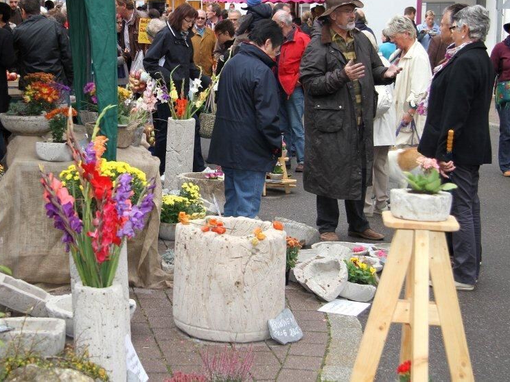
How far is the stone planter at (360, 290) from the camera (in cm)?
575.8
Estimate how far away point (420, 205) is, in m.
3.578
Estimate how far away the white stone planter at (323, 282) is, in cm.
580.1
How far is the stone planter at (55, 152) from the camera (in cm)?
581.2
